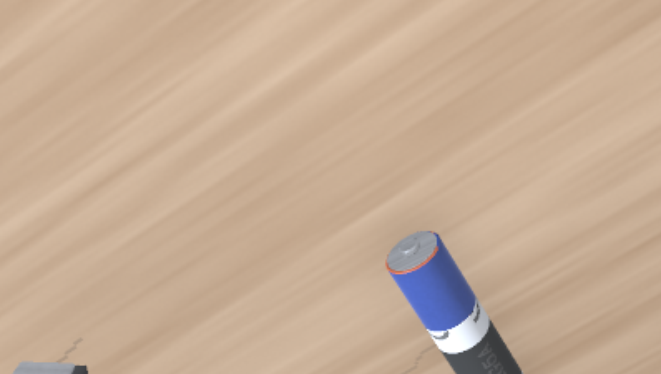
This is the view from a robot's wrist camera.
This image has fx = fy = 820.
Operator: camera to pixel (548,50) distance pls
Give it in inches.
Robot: Maybe 5.1in.
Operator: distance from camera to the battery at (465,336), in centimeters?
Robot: It's roughly 14.3cm from the lens.
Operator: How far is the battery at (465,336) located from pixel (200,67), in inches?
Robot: My estimate is 2.5in.
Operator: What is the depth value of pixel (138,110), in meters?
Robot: Pixel (138,110) sits about 0.133m away.
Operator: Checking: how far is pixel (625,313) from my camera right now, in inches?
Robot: Somewhere near 6.1in.
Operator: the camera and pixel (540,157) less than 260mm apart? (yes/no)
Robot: Yes.
